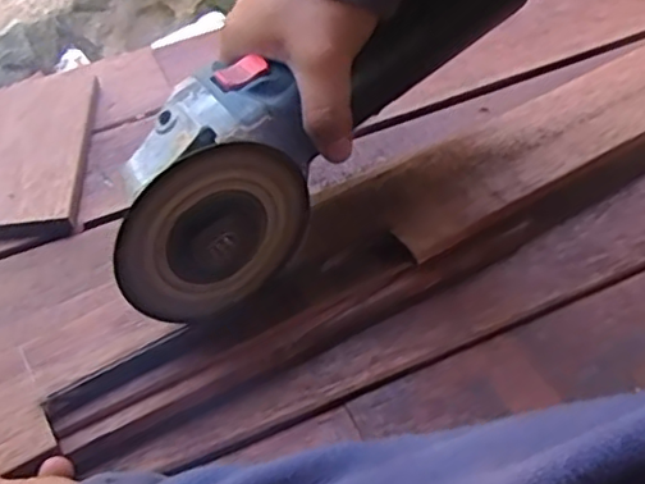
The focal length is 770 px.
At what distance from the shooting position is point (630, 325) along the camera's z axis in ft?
1.38

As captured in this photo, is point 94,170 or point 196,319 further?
point 94,170

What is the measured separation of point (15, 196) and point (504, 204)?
311mm

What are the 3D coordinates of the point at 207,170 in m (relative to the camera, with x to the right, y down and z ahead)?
(-0.052, -0.033, 0.352)

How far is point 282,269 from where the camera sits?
419mm

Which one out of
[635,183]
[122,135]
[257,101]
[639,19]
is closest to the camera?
[257,101]

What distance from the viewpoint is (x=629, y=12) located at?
0.62 meters

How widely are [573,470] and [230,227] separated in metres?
0.25

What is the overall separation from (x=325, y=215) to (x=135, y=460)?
162mm

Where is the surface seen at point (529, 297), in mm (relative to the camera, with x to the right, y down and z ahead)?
(117, 31, 439)

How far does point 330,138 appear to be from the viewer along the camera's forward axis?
15.37 inches

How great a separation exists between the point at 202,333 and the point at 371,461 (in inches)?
8.22

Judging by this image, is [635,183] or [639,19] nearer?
[635,183]

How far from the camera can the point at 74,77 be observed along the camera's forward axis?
1.961 ft

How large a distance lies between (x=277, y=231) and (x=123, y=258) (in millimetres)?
78

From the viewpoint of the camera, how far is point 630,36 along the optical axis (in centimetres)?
59.6

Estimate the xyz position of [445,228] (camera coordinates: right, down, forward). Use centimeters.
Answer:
(6.9, -0.8, 43.4)

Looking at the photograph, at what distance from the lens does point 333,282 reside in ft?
1.40

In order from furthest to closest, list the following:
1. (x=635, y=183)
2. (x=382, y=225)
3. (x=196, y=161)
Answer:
(x=635, y=183) → (x=382, y=225) → (x=196, y=161)

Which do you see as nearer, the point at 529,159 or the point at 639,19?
the point at 529,159

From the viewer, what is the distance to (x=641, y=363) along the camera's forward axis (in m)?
0.40

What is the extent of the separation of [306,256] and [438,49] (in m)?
0.14

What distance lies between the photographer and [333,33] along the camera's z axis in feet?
1.21
